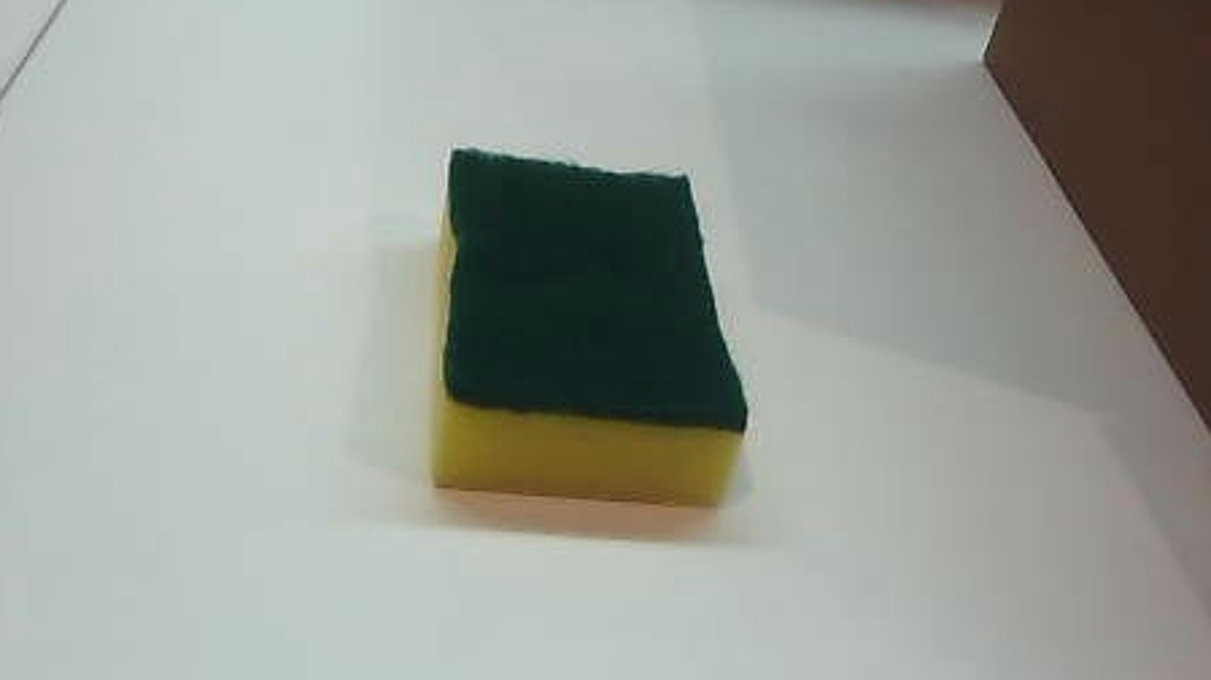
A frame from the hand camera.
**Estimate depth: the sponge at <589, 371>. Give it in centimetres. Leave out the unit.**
28.0

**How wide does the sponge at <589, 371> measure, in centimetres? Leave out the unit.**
6.8

